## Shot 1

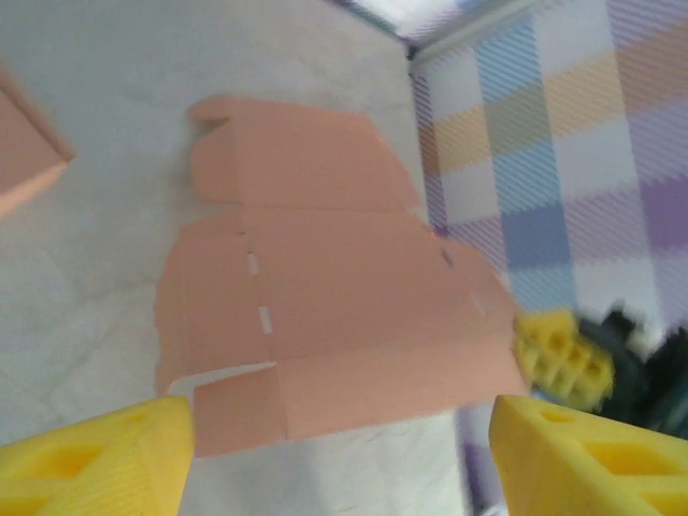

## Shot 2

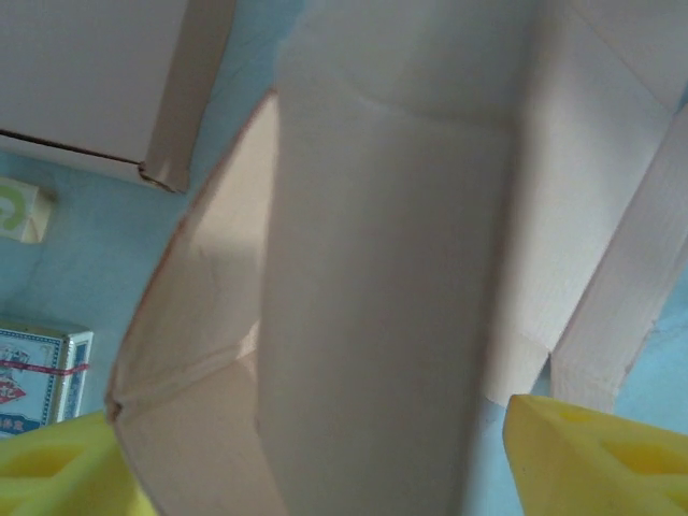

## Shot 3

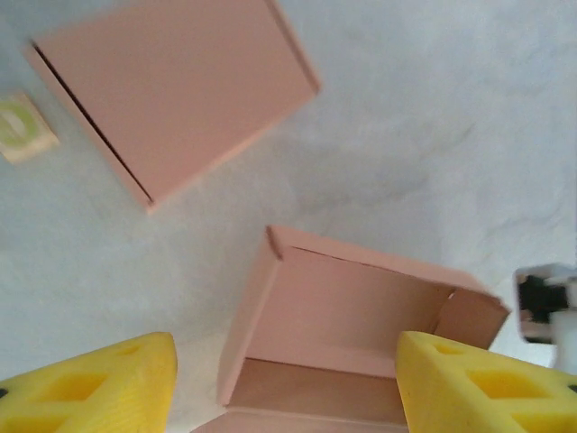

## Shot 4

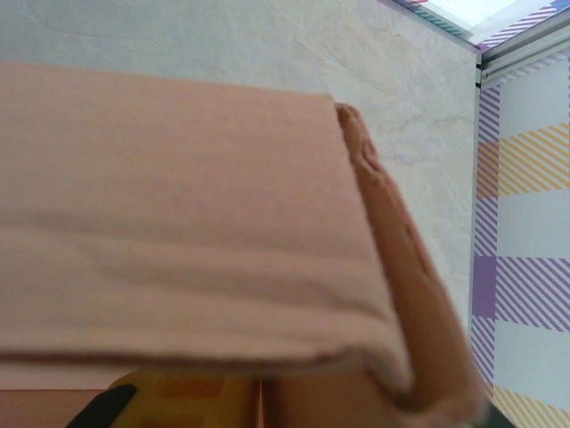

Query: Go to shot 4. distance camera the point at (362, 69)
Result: Roughly 38.7 centimeters
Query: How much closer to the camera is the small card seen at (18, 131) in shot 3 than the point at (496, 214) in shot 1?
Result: 44.2 centimeters
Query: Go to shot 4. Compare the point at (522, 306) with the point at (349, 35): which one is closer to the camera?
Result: The point at (349, 35)
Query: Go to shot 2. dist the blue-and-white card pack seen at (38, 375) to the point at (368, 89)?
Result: Roughly 21.0 centimeters
